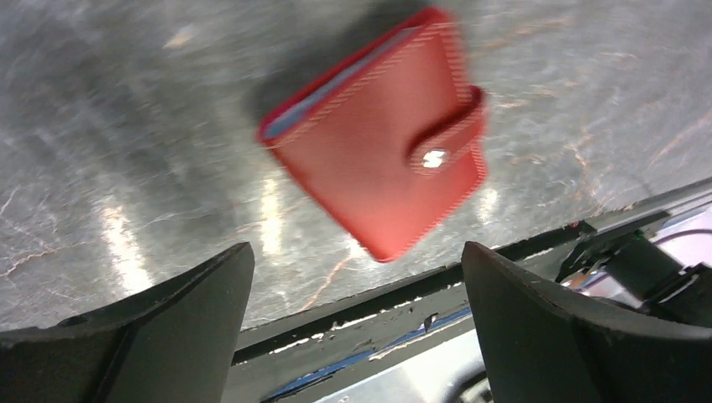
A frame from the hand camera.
In this image, is the small red wallet less than 30 millimeters from the tips of the fingers?
Answer: No
